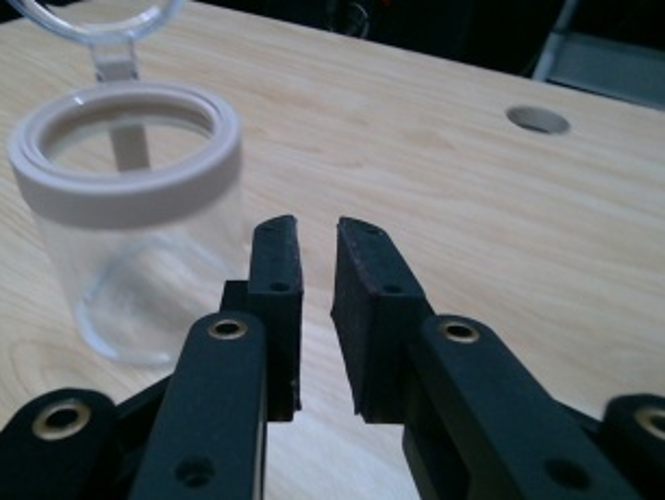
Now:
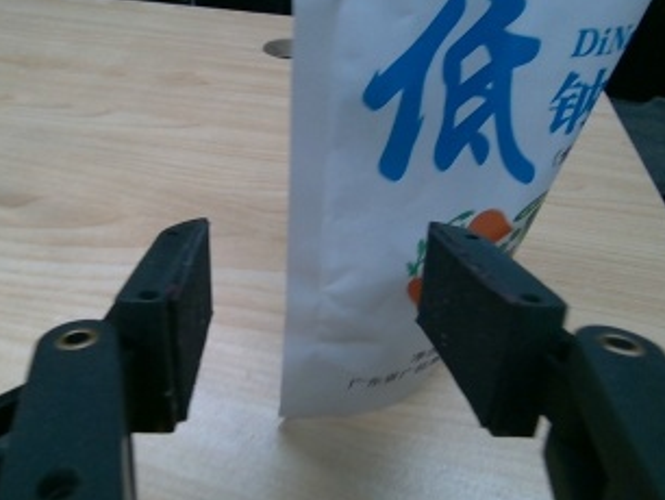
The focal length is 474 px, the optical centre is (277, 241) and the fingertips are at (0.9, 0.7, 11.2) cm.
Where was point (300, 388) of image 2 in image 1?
out of view
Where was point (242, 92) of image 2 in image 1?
[493, 165]
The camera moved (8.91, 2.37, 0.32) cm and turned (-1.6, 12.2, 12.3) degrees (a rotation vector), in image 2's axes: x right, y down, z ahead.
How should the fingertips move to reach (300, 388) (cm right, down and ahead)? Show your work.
Match in image 1: out of view, so can't triangulate
Estimated depth ≈ 14.6 cm
Right of the camera = (x - centre x) × depth / focal length = (300 - 277) × 14.6 / 474 = 0.7 cm
Down from the camera = (y - centre y) × depth / focal length = (388 - 241) × 14.6 / 474 = 4.5 cm
From the fingertips = (right, down, depth) - fingertips = (0.7, 4.5, 14.6) - (0.9, 0.7, 11.2) = (-0.2, 3.8, 3.4) cm
Is that point where the fingertips would close? no
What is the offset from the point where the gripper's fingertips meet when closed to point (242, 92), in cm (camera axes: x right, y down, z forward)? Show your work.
Match in image 1: (493, 165)
Lens distortion: small
Corrected for the turn = (493, 165) rotated by (1.6, -12.2, -12.3) degrees = (361, 125)
Disparity in x = 361 - 242 = 119 px
Pixels from centre = 361 - 277 = 84 px
Depth = (focal length × move right - pixels from centre × move ahead) / disparity = (474 × 8.91 - 84 × 0.32) / 119 = (4223.34 - 26.88) / 119 = 4196.46 / 119 = 35.3 cm
Right of the camera = (x - centre x) × depth / focal length = (242 - 277) × 35.3 / 474 = -2.6 cm
Down from the camera = (y - centre y) × depth / focal length = (92 - 241) × 35.3 / 474 = -11.1 cm
From the fingertips = (right, down, depth) - fingertips = (-2.6, -11.1, 35.3) - (0.9, 0.7, 11.2) = (-3.5, -11.8, 24.1) cm
Is that point where the fingertips would close? no
